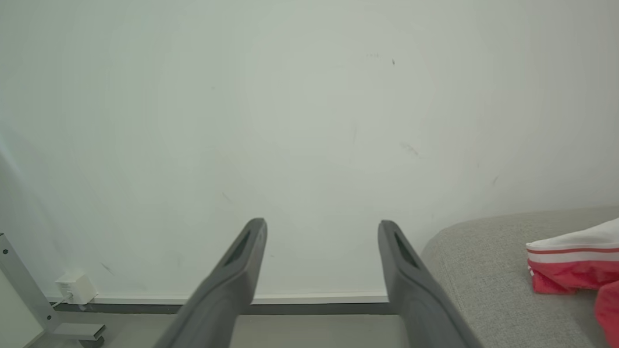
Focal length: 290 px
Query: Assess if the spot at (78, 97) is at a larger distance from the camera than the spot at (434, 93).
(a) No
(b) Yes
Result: b
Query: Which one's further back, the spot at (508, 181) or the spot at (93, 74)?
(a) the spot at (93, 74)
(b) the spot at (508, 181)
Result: a
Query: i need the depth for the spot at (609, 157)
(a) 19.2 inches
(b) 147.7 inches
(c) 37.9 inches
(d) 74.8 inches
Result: a
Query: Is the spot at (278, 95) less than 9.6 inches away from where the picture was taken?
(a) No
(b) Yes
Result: a
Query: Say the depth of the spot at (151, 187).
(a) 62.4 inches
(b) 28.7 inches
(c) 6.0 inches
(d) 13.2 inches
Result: b
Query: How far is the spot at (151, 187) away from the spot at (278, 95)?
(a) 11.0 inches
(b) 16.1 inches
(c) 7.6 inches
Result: b
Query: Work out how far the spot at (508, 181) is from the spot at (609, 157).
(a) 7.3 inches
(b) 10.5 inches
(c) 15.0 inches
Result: a
